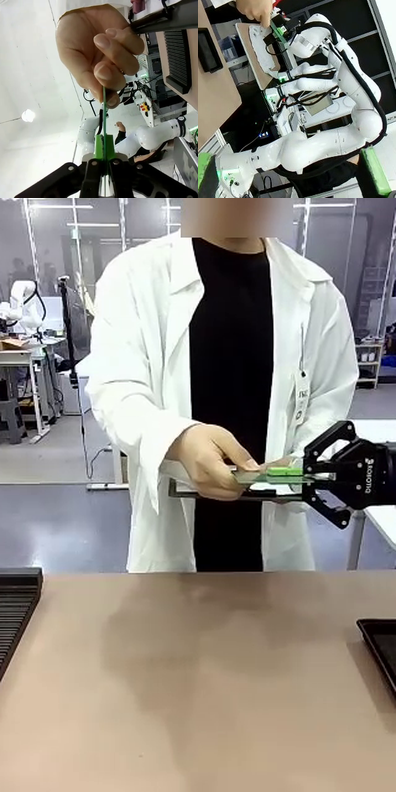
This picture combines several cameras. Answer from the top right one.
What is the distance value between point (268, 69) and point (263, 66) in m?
0.126

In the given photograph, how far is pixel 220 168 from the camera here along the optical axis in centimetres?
102.7

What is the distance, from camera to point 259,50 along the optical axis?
7.828 ft

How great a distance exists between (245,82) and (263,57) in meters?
0.903

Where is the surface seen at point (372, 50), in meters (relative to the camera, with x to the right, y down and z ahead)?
(1.536, -0.973, 4.972)

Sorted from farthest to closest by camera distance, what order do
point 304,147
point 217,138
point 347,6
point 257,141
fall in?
point 347,6, point 257,141, point 217,138, point 304,147

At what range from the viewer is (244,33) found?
2083 mm

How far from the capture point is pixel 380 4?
14.229 ft

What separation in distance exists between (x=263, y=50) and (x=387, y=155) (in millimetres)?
3084

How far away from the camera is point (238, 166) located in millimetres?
1046

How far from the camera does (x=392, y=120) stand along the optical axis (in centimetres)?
527.3

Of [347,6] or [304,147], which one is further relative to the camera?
[347,6]

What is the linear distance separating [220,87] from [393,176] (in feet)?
11.628

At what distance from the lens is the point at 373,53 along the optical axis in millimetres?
4999

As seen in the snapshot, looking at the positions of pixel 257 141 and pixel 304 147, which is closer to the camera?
pixel 304 147

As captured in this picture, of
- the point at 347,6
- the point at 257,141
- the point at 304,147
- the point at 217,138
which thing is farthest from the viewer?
the point at 347,6

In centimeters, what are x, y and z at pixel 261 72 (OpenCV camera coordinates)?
(-31.1, -23.5, 223.3)

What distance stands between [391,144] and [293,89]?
317.3 cm

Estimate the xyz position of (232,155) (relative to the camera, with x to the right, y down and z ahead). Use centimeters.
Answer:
(-27.7, 24.8, 107.2)

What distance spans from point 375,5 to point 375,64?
1.208m

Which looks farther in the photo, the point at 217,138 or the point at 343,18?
the point at 343,18

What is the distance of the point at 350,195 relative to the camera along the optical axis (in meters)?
3.627

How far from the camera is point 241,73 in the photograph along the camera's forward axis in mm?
3230
